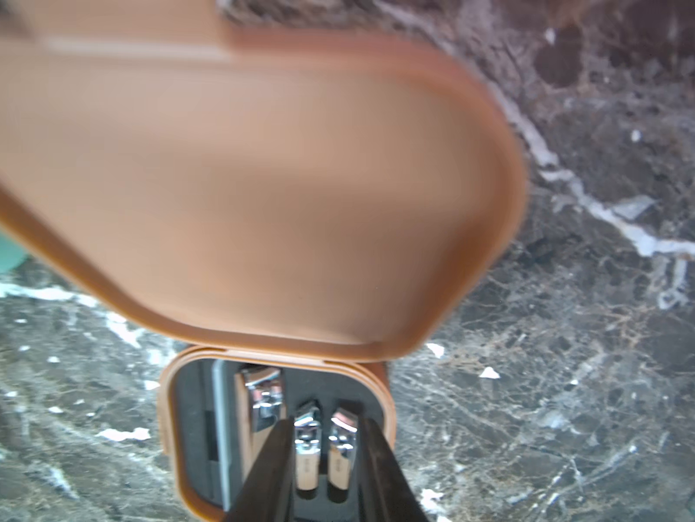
What's the distance to pixel (142, 460) from the camera position? No need to be exact. Don't use digits.
Seventeen centimetres.
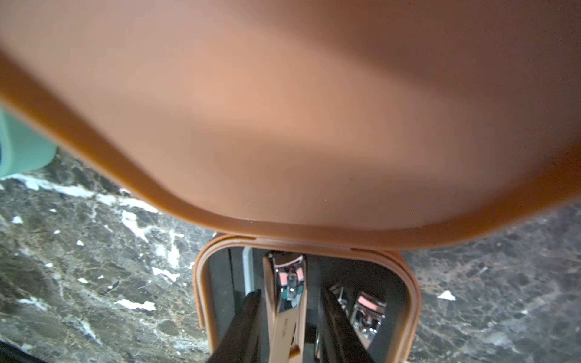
What's the distance to pixel (264, 246) from the camera position? No need to be exact. Don't use digits.
Ten centimetres.
